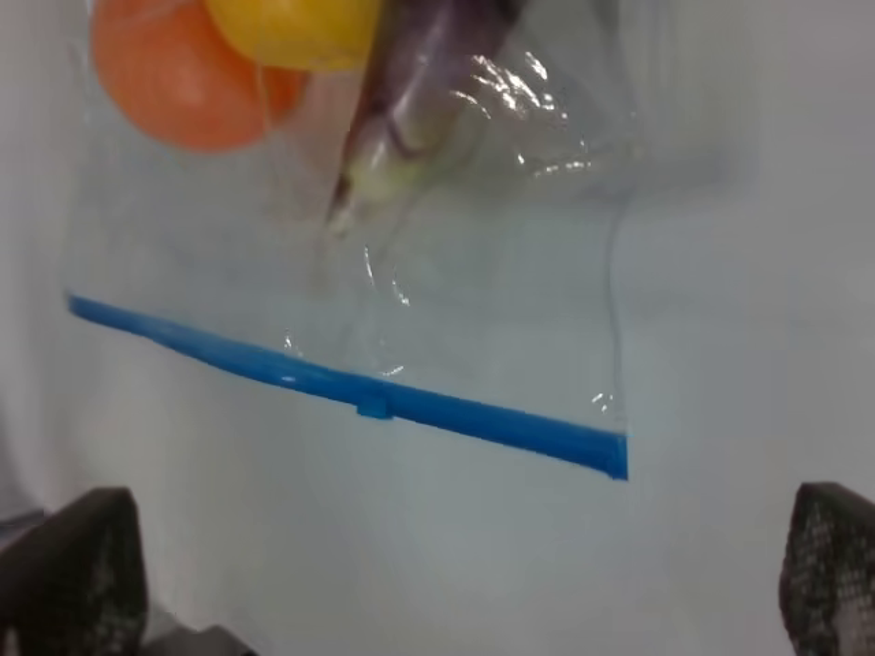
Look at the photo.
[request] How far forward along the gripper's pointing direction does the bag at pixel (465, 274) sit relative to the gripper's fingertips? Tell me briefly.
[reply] Looks like 187 mm.
